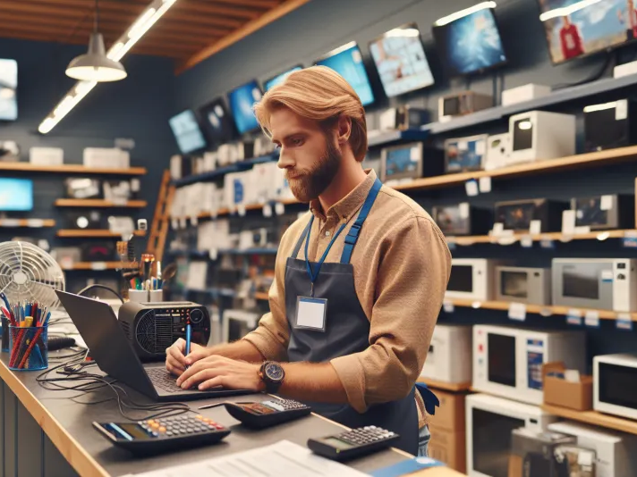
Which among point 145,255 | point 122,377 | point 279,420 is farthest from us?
point 145,255

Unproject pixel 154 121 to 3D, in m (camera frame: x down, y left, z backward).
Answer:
(-1.60, 2.25, -9.49)

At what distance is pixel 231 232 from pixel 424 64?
131 inches

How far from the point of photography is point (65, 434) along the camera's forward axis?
129 centimetres

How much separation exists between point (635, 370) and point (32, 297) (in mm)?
2801

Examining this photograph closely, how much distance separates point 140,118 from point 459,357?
6426 mm

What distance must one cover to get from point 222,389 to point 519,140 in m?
2.93

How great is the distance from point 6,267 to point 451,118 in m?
2.92

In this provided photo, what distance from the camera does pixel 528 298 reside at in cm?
404

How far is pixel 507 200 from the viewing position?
15.0ft

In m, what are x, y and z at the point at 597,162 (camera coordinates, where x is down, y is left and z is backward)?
(-0.41, -1.49, -3.82)

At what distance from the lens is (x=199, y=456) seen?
116 cm

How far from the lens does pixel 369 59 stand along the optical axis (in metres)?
5.80

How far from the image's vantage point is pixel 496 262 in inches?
171

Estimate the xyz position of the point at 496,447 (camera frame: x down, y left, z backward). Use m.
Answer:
(1.18, -1.00, -4.00)

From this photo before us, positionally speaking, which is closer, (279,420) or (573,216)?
(279,420)

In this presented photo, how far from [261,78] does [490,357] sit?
4.33m

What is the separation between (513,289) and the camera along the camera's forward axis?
4174mm

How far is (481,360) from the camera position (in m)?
4.23

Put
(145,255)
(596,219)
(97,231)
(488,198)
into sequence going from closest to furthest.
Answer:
(145,255) → (596,219) → (488,198) → (97,231)

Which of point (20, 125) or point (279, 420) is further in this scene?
point (20, 125)

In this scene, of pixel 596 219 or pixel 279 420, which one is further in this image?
pixel 596 219

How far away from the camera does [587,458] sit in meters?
3.46
